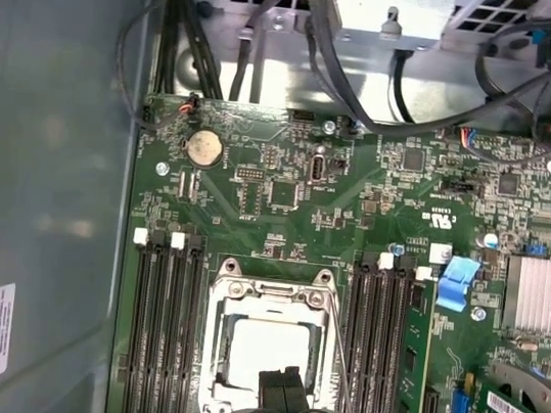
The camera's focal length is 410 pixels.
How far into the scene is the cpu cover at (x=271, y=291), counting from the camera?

~229 millimeters

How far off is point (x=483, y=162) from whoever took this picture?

~246 millimeters

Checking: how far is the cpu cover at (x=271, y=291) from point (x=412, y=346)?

~82 millimeters

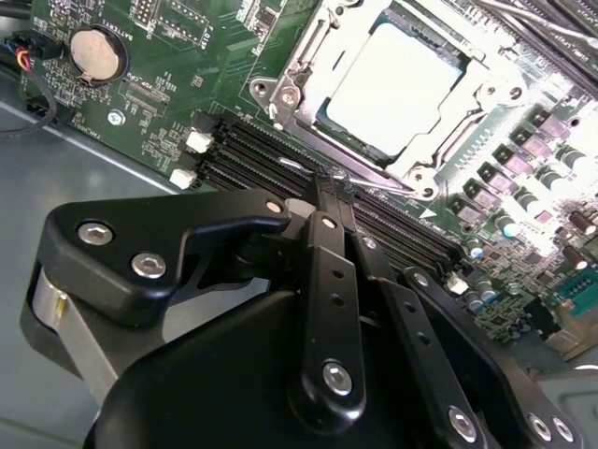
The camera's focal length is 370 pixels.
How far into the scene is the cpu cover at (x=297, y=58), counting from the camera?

~149 millimeters

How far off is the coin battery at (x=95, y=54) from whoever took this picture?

~152 millimeters

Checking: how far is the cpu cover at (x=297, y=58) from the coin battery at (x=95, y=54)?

~84 millimeters

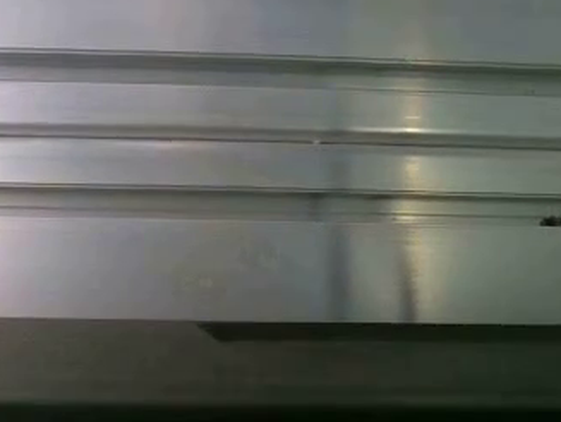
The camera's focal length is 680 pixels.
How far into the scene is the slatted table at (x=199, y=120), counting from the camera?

~209 millimeters

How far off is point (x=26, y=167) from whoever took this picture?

~199 millimeters

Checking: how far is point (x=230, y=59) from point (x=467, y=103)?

~75 millimeters

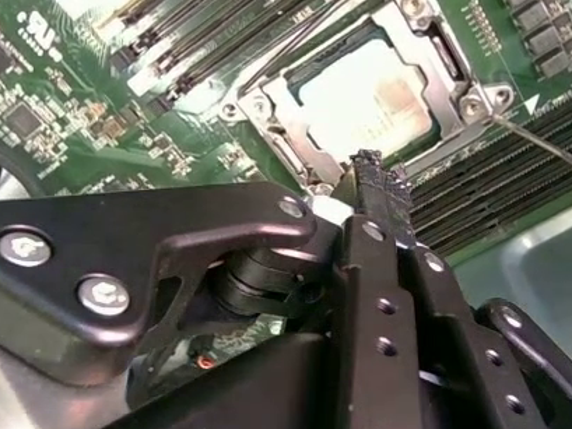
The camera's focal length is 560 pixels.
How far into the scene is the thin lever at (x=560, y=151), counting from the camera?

~223 millimeters

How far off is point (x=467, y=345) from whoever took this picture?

~91 millimeters

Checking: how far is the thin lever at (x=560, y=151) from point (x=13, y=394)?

~219 millimeters

